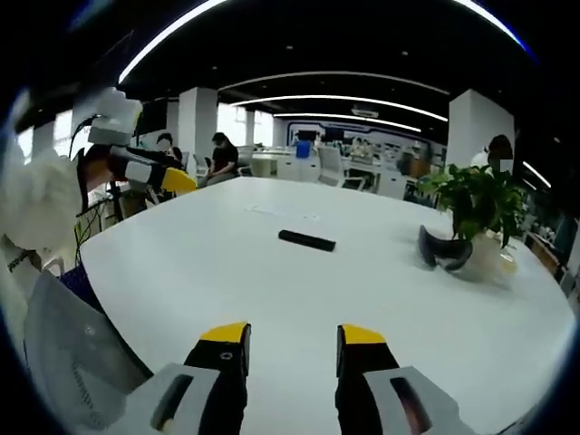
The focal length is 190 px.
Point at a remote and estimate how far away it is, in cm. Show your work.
Location: (306, 240)
Opposite edges: (278, 233), (334, 247)
Span in pixels = √((334 − 278)² + (247 − 233)²) = 58 px
Real span ≈ 15.1 cm
Depth = focal length × real span ÷ span in pixels = 190 × 15.1 ÷ 58 = 49.5 cm
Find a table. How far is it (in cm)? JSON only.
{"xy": [227, 272], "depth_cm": 36.3}
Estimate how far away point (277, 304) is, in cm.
29.8
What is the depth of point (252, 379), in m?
0.18
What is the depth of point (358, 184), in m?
2.06
